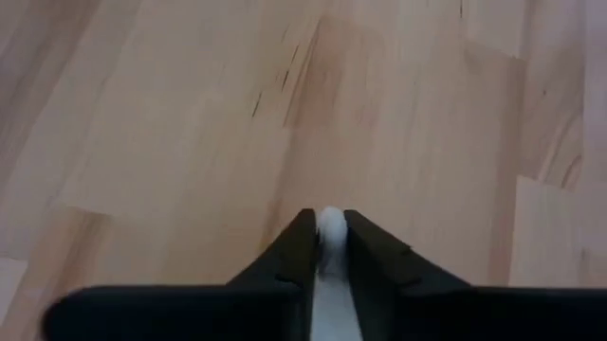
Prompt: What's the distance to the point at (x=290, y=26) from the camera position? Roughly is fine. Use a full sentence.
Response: Looking through the camera, the point at (x=290, y=26) is about 173 millimeters away.

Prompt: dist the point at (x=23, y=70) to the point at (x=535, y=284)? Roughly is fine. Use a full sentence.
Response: Going straight from the point at (x=23, y=70) to the point at (x=535, y=284) covers 286 millimeters.

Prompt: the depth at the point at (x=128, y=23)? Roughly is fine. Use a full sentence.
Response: The depth of the point at (x=128, y=23) is 155 millimeters.

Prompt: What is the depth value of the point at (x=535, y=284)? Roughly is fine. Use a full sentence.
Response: The distance from the camera to the point at (x=535, y=284) is 172 millimeters.

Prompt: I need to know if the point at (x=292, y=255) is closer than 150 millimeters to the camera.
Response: yes

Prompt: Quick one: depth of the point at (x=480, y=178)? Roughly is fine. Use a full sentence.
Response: The photo places the point at (x=480, y=178) at a depth of 178 millimeters.

